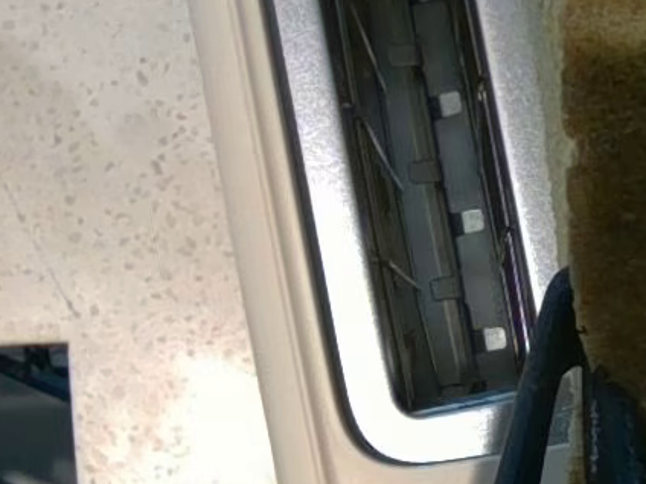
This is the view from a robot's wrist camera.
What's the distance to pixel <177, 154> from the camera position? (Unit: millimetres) ~374 mm.
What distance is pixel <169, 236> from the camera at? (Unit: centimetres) ~37.2 cm.
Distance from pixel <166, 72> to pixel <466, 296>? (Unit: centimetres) ~20.9 cm.
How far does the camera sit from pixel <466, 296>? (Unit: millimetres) ~197 mm.
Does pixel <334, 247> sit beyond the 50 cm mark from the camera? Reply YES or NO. NO.
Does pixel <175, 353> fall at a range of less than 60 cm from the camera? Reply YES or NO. YES.
